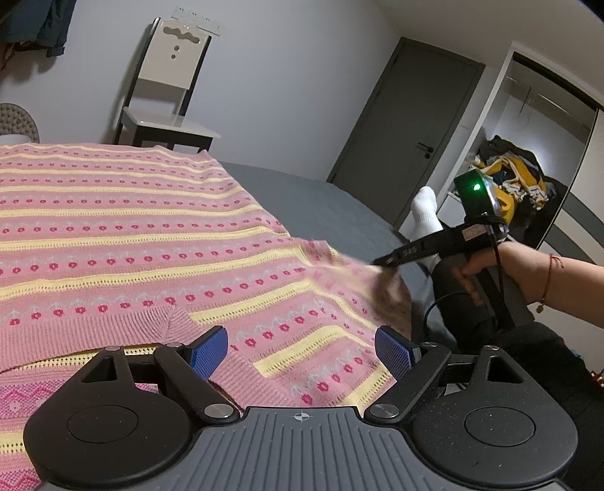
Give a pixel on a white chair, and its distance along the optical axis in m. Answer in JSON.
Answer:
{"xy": [169, 94], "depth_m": 1.189}

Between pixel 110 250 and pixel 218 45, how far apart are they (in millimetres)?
1604

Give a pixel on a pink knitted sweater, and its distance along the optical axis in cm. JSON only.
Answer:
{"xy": [132, 233], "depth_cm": 21.9}

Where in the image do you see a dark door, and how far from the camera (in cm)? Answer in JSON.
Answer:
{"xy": [408, 124], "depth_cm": 226.7}

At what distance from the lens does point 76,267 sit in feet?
0.511

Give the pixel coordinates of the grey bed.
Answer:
(325, 204)

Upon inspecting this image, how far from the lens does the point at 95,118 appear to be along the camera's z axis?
1007 mm

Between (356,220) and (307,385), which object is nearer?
(307,385)

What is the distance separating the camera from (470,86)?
73.05 inches

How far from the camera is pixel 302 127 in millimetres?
2092

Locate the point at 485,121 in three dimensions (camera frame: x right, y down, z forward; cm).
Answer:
(128.0, -97.5, 149.9)

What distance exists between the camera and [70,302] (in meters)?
0.132

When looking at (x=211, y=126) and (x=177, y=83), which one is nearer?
(x=177, y=83)

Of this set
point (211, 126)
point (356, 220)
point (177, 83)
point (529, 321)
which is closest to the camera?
point (529, 321)

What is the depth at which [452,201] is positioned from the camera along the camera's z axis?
181.0 centimetres

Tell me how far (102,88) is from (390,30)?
8.179ft

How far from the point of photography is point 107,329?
0.135 m

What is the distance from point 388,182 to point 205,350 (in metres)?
2.580

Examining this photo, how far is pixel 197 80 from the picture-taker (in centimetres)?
127.7

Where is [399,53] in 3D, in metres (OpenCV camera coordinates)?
(0.982, -2.100, 2.175)

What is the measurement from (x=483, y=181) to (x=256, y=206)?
0.952 ft
